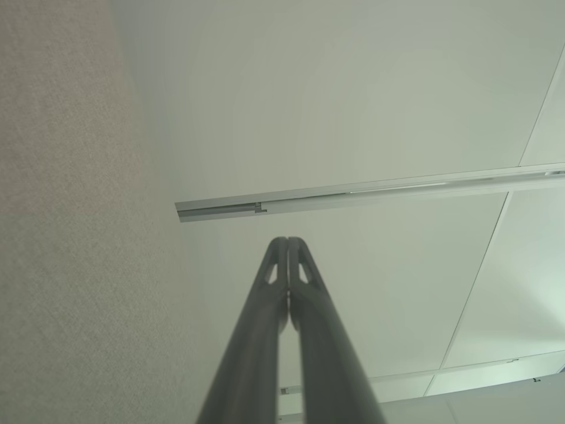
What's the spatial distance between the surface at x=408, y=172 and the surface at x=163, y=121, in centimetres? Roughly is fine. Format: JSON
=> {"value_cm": 46}
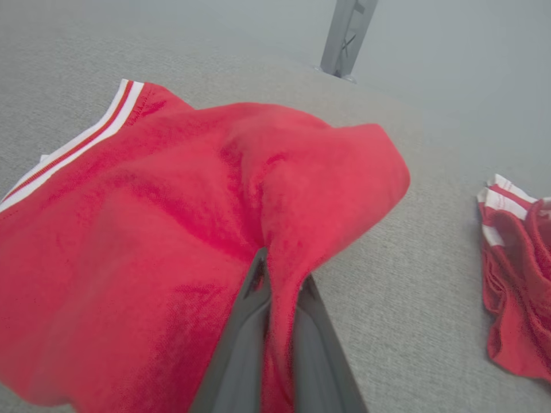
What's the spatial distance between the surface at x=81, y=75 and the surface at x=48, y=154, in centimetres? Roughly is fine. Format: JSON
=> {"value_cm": 11}
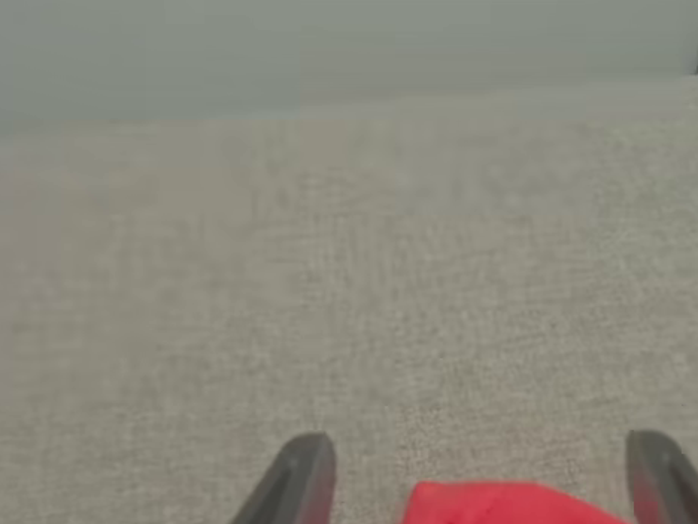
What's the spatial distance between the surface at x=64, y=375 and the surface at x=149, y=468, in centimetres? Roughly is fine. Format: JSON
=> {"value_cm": 4}
